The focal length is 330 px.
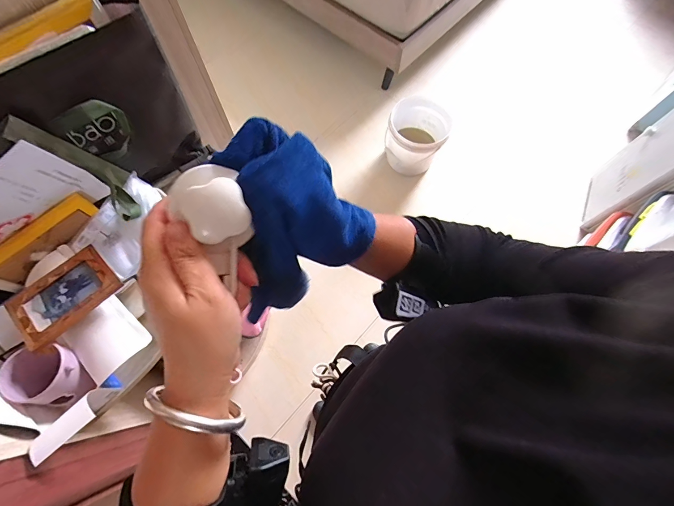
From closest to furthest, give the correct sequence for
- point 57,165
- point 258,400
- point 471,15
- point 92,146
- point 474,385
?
point 474,385 → point 57,165 → point 92,146 → point 258,400 → point 471,15

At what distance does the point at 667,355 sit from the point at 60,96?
2.325 feet

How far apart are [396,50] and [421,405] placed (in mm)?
1429

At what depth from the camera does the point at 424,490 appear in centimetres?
18.4

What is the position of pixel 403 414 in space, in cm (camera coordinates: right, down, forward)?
(4.5, 10.9, 22.5)

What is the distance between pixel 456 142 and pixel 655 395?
155.2cm

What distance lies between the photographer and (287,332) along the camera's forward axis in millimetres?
1336

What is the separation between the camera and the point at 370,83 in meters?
1.593

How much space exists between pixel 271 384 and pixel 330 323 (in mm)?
324

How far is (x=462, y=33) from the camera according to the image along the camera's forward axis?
1503 millimetres

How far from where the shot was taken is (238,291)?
244mm

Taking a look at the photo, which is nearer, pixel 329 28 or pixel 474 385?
pixel 474 385

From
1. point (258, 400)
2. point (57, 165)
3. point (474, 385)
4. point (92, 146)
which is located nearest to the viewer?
point (474, 385)

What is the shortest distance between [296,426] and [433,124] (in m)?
1.309

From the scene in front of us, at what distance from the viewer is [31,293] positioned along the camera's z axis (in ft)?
1.836

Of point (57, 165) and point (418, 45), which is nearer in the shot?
point (57, 165)

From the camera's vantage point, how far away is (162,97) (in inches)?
23.12

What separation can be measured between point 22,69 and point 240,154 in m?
0.450

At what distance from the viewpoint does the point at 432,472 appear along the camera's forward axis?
0.190 m

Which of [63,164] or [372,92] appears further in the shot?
[372,92]

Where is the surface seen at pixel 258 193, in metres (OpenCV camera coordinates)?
(-0.053, -0.040, 0.226)

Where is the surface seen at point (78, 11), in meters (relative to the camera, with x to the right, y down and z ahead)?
(-0.366, -0.341, 0.471)

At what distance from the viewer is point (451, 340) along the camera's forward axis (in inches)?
9.35
